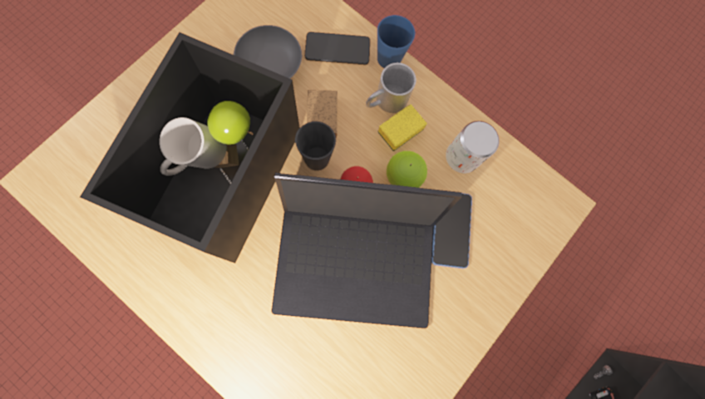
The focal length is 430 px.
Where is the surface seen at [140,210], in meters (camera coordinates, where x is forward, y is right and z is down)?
(0.787, -0.390, 0.021)

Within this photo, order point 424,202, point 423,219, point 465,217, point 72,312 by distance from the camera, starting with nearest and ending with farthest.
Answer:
point 424,202 → point 423,219 → point 465,217 → point 72,312

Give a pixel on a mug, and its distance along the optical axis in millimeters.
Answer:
(187, 145), 811 millimeters

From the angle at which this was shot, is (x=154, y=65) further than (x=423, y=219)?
Yes

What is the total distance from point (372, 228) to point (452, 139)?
26.2 cm

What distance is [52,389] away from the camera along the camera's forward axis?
136.7 cm

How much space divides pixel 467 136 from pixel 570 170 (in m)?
1.042

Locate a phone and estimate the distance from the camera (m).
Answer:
[453, 235], 0.860 m

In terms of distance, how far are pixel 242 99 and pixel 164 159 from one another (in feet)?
0.604

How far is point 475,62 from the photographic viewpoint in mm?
1715

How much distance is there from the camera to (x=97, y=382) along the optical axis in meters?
1.379

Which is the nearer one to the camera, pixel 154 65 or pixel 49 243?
pixel 154 65

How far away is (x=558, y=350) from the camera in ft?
4.880

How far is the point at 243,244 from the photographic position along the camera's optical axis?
827mm

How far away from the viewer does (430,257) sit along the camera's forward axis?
844 mm

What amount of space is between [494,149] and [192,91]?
1.863 feet

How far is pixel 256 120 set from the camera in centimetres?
89.4

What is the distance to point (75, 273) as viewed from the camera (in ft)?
4.752

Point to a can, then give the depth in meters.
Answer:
[472,146], 0.795 meters

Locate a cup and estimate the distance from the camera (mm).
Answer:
(316,144), 874 mm

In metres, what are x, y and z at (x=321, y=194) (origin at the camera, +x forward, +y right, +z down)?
(0.730, -0.053, -0.009)
